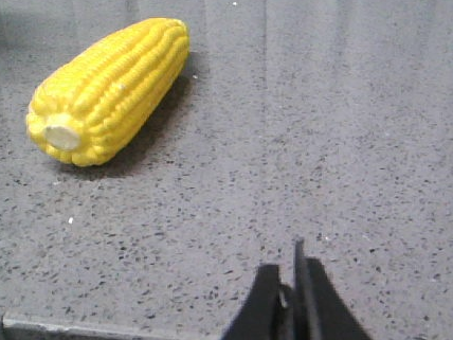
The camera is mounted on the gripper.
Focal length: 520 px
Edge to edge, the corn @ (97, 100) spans 5 centimeters.
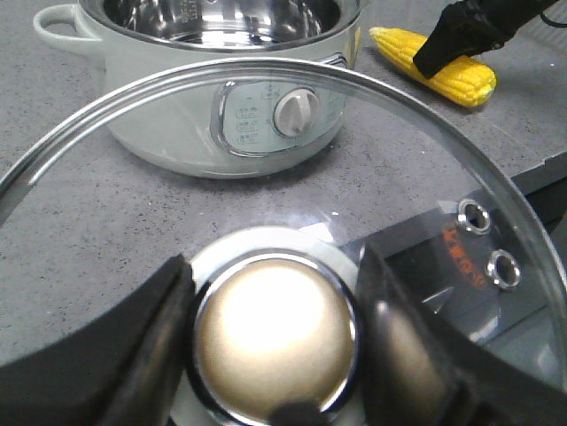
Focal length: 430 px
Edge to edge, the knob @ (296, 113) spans 4 centimeters.
